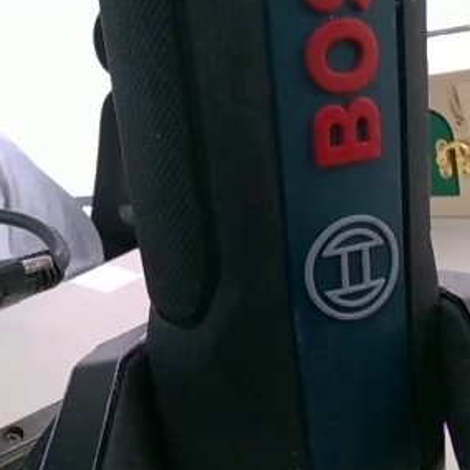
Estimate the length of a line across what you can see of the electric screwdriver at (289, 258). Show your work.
True span ≈ 3.3 cm
Opposite edges: (144, 265), (430, 253)
Span in pixels = √((430 - 144)² + (265 - 253)²) = 286 px
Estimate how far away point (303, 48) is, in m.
0.061
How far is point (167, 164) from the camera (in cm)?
6.8
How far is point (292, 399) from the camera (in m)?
0.072
